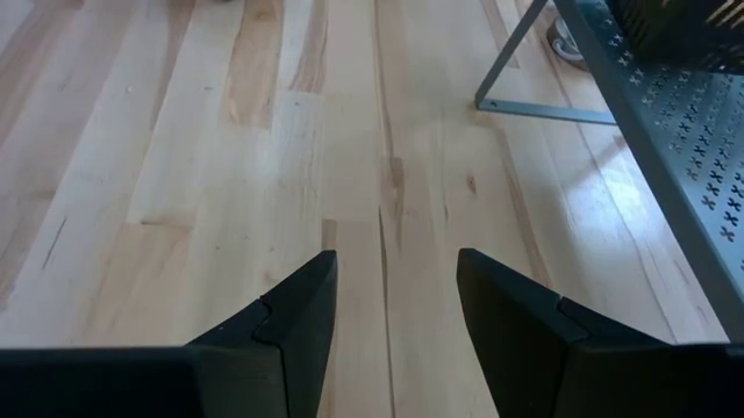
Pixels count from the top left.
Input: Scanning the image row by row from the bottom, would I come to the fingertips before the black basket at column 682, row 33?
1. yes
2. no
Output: 1
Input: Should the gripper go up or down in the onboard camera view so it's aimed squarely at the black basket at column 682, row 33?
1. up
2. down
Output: 1
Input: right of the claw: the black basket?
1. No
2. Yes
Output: 2
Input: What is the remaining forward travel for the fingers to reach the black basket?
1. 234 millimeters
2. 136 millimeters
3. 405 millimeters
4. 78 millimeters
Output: 2
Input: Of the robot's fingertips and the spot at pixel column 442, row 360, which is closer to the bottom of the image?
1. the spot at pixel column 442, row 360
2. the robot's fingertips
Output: 1
